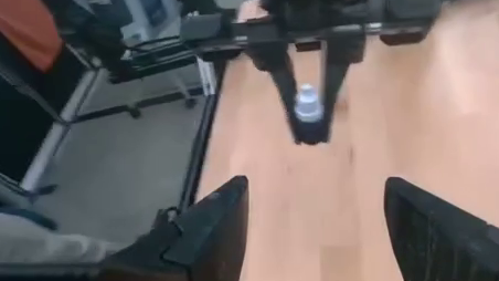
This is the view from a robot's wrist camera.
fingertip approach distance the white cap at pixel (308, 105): 14.8 centimeters.
